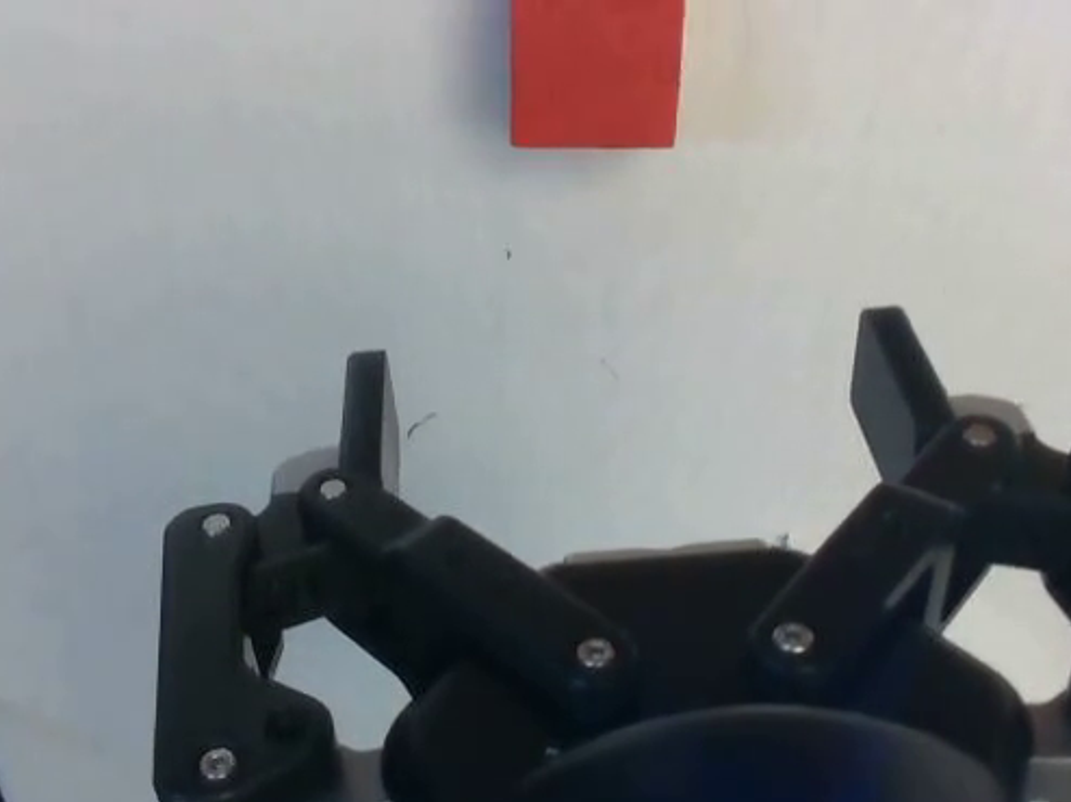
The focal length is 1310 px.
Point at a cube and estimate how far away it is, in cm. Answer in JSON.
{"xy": [595, 72], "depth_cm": 37.7}
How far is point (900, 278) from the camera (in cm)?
46.2
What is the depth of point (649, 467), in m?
0.519
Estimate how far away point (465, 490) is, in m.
0.536
